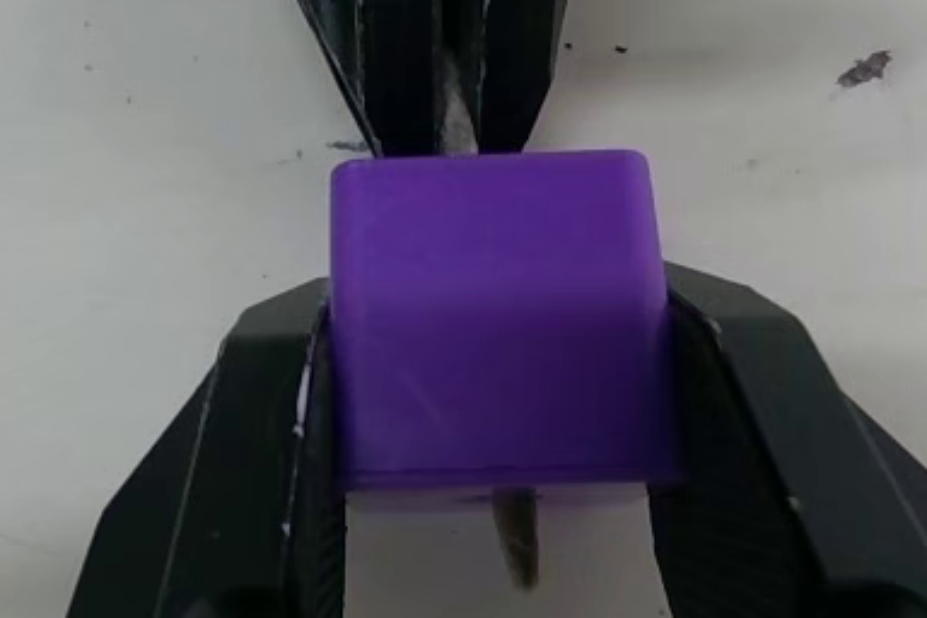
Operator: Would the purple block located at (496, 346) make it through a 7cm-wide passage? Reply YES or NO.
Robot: YES
